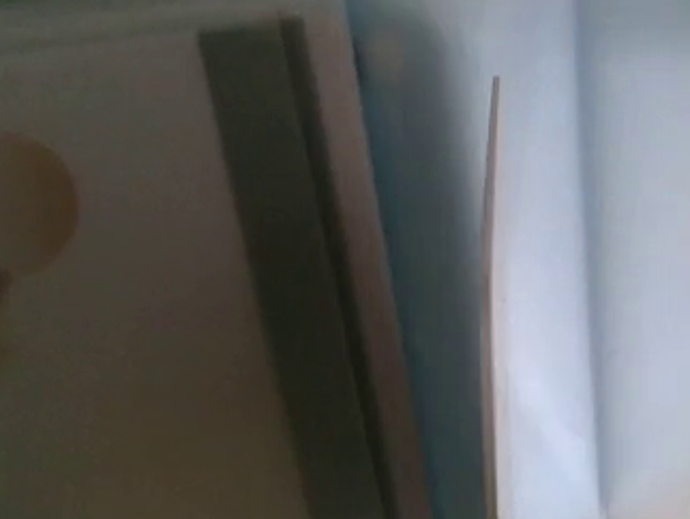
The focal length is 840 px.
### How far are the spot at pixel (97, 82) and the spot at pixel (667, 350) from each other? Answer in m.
Approximately 0.093 m.

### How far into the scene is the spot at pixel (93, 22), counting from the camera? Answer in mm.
Approximately 89 mm.

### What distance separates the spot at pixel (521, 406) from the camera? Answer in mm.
Approximately 118 mm.

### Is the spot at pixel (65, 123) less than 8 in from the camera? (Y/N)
Y.

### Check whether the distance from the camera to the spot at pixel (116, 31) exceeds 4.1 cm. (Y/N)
Y.

